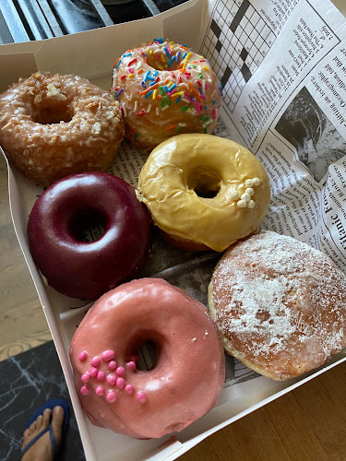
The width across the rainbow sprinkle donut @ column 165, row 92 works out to 8 centimetres.
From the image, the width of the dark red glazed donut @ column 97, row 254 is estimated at 8 centimetres.
